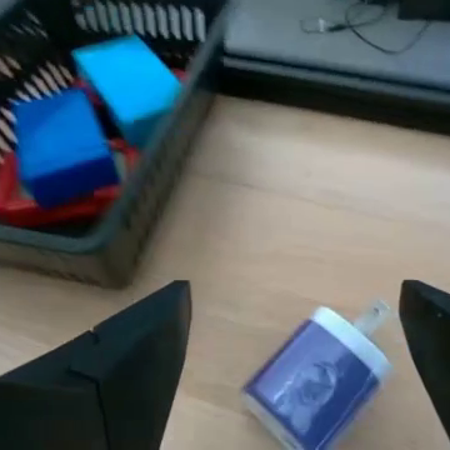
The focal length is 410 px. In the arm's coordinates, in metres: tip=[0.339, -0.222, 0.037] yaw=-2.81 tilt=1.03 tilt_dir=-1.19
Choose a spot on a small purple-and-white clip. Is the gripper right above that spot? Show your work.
Small purple-and-white clip: pixel (319, 375)
Where the gripper would land: (294, 323)
Gap right in the picture ≈ 0.005 m
Gap up in the picture ≈ -0.016 m
Picture right, in the arm's axes = (cos(yaw), sin(yaw)) = (cos(-2.81), sin(-2.81)) = (-0.946, -0.326)
Picture up, in the arm's axes = (-sin(yaw), cos(yaw)) = (0.326, -0.946)
Move = gap right × picture right + gap up × picture up = 0.005 × (-0.946, -0.326) + (-0.016) × (0.326, -0.946) = (-0.010, 0.014) m
Goal = tip + move = (0.339, -0.222) + (-0.010, 0.014) = (0.329, -0.208) m
Length of the move = √((-0.010)² + 0.014²) = 0.017 m
Lined up (within 0.02 m)? 0.017 < 0.02, so yes
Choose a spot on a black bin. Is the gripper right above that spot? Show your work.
Black bin: pixel (119, 240)
Where the gripper would land: (294, 323)
Gap right in the picture ≈ -0.052 m
Gap up in the picture ≈ 0.019 m
Picture right, in the arm's axes = (cos(yaw), sin(yaw)) = (cos(-2.81), sin(-2.81)) = (-0.946, -0.326)
Picture up, in the arm's axes = (-sin(yaw), cos(yaw)) = (0.326, -0.946)
Move = gap right × picture right + gap up × picture up = -0.052 × (-0.946, -0.326) + 0.019 × (0.326, -0.946) = (0.055, -0.001) m
Goal = tip + move = (0.339, -0.222) + (0.055, -0.001) = (0.394, -0.223) m
Length of the move = √(0.055² + (-0.001)²) = 0.055 m
Lined up (within 0.02 m)? 0.055 ≥ 0.02, so no
